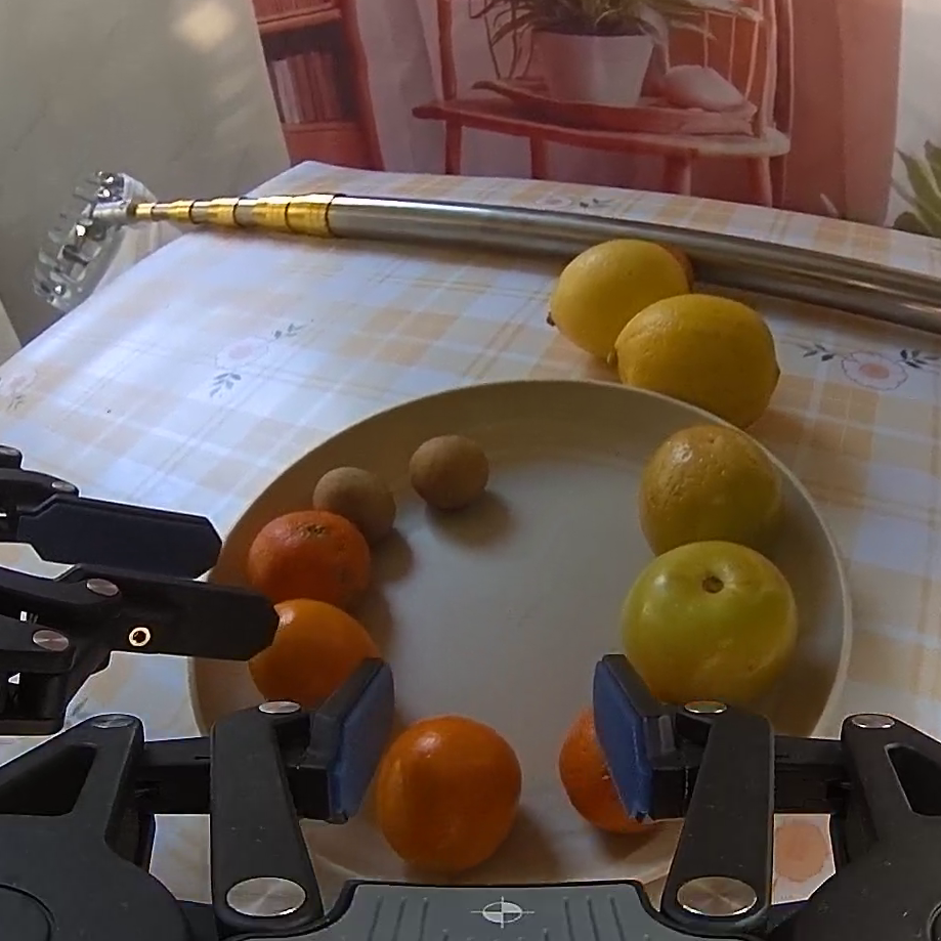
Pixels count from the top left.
(1) Quick one: depth of the white plate @ (490,611), in millimetres? Answer in JSON.
Solution: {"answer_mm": 244}
(2) Would the lemon @ (708,352) go between two walls 100 mm apart? Answer in JSON.
Solution: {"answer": true}
(3) Tell me the distance between the orange @ (321,644) and the white plate @ (490,611). (Unit: millimetres) Answer in JSON.
Solution: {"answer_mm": 61}
